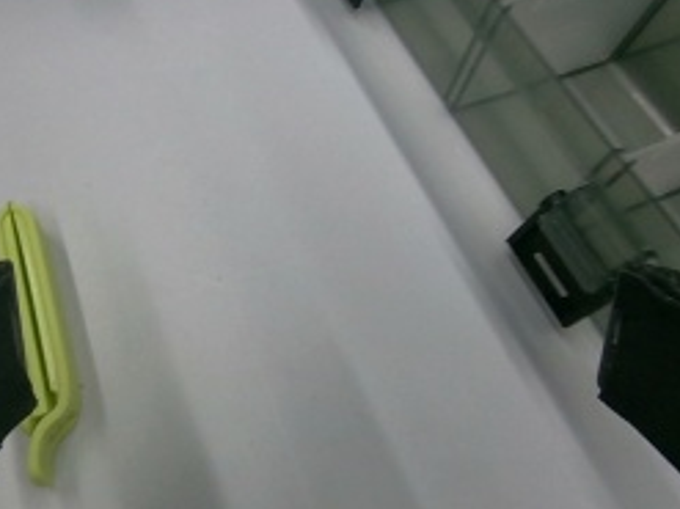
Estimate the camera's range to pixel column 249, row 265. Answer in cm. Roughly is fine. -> Approximately 16 centimeters.
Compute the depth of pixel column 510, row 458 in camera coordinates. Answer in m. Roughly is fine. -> 0.15 meters, roughly.
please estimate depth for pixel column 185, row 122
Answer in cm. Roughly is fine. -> It's about 17 centimeters away.
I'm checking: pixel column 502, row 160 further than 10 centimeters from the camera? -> Yes
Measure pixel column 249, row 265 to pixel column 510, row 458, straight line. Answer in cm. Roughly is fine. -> Looks like 8 centimeters.
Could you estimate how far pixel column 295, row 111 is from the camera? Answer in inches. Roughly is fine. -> Roughly 7 inches.
